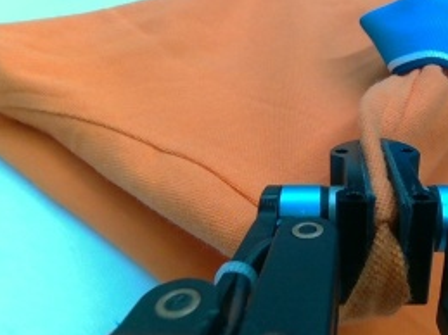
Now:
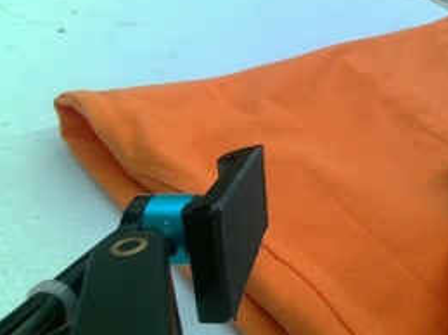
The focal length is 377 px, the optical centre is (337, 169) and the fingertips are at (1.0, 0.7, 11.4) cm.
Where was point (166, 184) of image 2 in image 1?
[36, 110]
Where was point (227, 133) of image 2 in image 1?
[121, 54]
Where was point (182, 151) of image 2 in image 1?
[56, 74]
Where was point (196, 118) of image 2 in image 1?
[88, 45]
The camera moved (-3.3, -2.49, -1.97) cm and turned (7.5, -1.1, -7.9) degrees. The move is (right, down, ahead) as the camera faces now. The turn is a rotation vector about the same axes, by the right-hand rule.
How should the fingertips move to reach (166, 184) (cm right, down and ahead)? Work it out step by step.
Same point in image 1: (36, 110)
Lens distortion: small
Corrected for the turn = (36, 110) rotated by (-7.5, 1.1, 7.9) degrees = (60, 121)
Shift in x = 60 - 166 = -106 px
Pixels from centre = 60 - 337 = -277 px
Depth = (focal length × move right - pixels from centre × move ahead) / shift = (377 × (-3.3) - (-277) × (-1.97)) / (-106) = (-1244.1 - 545.69) / (-106) = -1789.79 / (-106) = 16.9 cm
Right of the camera = (x - centre x) × depth / focal length = (166 - 337) × 16.9 / 377 = -7.7 cm
Down from the camera = (y - centre y) × depth / focal length = (184 - 169) × 16.9 / 377 = 0.7 cm
From the fingertips = (right, down, depth) - fingertips = (-7.7, 0.7, 16.9) - (1.0, 0.7, 11.4) = (-8.7, 0.0, 5.5) cm
Between the fingers? no
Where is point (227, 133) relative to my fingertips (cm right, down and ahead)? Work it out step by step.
Same point in image 1: (121, 54)
Lens distortion: small
Corrected for the turn = (121, 54) rotated by (-7.5, 1.1, 7.9) degrees = (151, 80)
Shift in x = 151 - 227 = -76 px
Pixels from centre = 151 - 337 = -186 px
Depth = (focal length × move right - pixels from centre × move ahead) / shift = (377 × (-3.3) - (-186) × (-1.97)) / (-76) = (-1244.1 - 366.42) / (-76) = -1610.52 / (-76) = 21.2 cm
Right of the camera = (x - centre x) × depth / focal length = (227 - 337) × 21.2 / 377 = -6.2 cm
Down from the camera = (y - centre y) × depth / focal length = (133 - 169) × 21.2 / 377 = -2.0 cm
From the fingertips = (right, down, depth) - fingertips = (-6.2, -2.0, 21.2) - (1.0, 0.7, 11.4) = (-7.2, -2.7, 9.8) cm
Between the fingers? no
